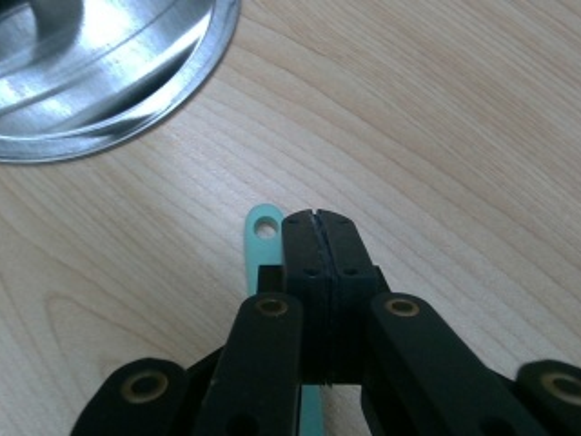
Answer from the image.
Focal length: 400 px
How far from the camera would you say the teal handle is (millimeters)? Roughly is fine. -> 137
